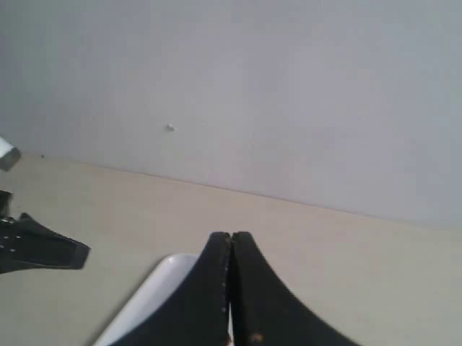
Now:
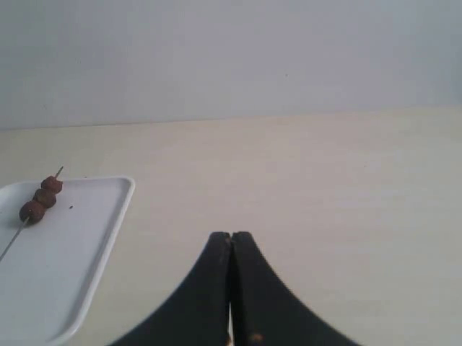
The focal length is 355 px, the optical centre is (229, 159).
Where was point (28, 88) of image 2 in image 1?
[202, 151]
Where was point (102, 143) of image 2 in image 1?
[256, 219]
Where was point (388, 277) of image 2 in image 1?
out of view
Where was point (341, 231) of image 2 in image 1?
out of view
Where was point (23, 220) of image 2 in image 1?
hidden
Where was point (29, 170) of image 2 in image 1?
[192, 237]
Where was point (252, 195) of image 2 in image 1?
out of view
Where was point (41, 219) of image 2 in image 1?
hidden
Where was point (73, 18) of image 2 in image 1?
[256, 100]
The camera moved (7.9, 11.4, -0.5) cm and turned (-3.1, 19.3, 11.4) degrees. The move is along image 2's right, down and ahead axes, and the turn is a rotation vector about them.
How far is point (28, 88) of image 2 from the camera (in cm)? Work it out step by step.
Match in image 1: (202, 151)
Lens distortion: small
Without the rotation = (202, 151) rotated by (3.1, -19.3, -11.4) degrees = (71, 149)
Parallax in y = 149 - 88 = 61 px
Pixels from centre = 149 - 159 = -10 px
Depth = (focal length * move down - pixels from centre * move ahead) / parallax = (355 * 11.4 - (-10) * (-0.5)) / 61 = (4047 - 5) / 61 = 4042 / 61 = 66.3 cm
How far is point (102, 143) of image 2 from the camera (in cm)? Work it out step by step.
Match in image 1: (256, 219)
Lens distortion: small
Without the rotation = (256, 219) rotated by (3.1, -19.3, -11.4) degrees = (145, 206)
Parallax in y = 206 - 143 = 63 px
Pixels from centre = 206 - 159 = 47 px
Depth = (focal length * move down - pixels from centre * move ahead) / parallax = (355 * 11.4 - 47 * (-0.5)) / 63 = (4047 - (-23.5)) / 63 = 4070.5 / 63 = 64.6 cm
